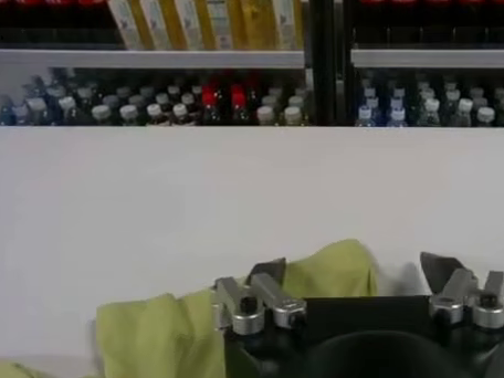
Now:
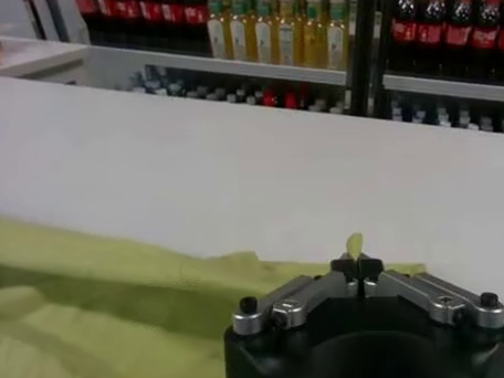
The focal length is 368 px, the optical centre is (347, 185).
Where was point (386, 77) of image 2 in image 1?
[354, 53]
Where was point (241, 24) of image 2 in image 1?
[155, 1]
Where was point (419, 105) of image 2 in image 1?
[396, 81]
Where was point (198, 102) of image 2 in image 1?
[76, 130]
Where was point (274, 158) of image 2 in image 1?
[203, 237]
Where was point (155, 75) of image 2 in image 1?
[59, 79]
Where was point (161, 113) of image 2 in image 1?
[4, 161]
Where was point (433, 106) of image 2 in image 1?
[414, 81]
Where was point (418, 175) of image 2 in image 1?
[467, 235]
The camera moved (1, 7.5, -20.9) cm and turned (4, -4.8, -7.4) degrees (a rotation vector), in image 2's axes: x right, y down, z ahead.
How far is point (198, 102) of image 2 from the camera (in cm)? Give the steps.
Match in image 1: (76, 130)
Lens distortion: small
Without the rotation = (76, 130) rotated by (-4, 4.8, 7.4) degrees = (130, 128)
Shift in x = 130 - 198 = -68 px
Pixels from centre = 130 - 347 = -217 px
Depth = (focal length * move right - pixels from centre * move ahead) / shift = (368 * 1 - (-217) * (-20.9)) / (-68) = (368 - 4535.3) / (-68) = -4167.3 / (-68) = 61.3 cm
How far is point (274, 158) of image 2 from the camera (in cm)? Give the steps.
Match in image 1: (203, 237)
Lens distortion: small
Without the rotation = (203, 237) rotated by (-4, 4.8, 7.4) degrees = (229, 245)
Shift in y = 245 - 158 = 87 px
Pixels from centre = 245 - 185 = 60 px
Depth = (focal length * move down - pixels from centre * move ahead) / shift = (368 * 7.5 - 60 * (-20.9)) / 87 = (2760 - (-1254)) / 87 = 4014 / 87 = 46.1 cm
